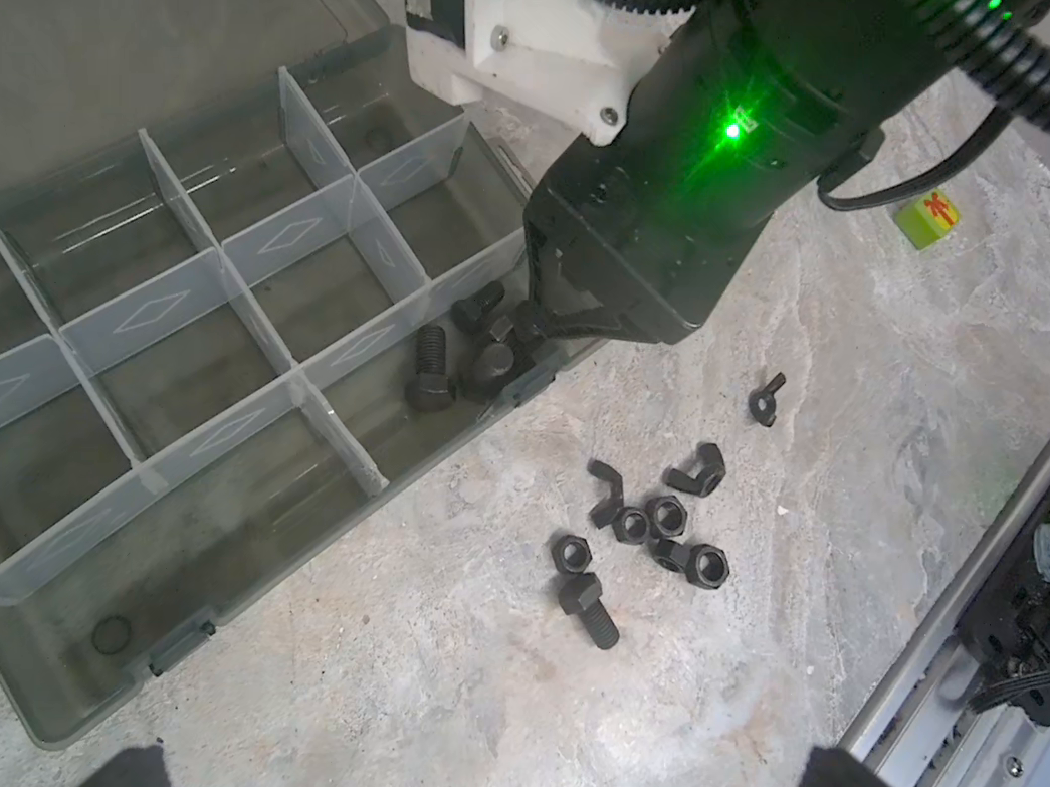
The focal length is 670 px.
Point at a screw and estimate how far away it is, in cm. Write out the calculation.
Pixel: (426, 391)
Opposite edges: (429, 324), (429, 411)
Size in the image = 411 − 324 = 87 px
Real size ≈ 4.4 cm
Depth = focal length × real size ÷ size in the image = 670 × 4.4 ÷ 87 = 33.9 cm
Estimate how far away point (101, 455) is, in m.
0.31
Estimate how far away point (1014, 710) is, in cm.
39.4
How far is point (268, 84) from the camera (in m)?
0.34
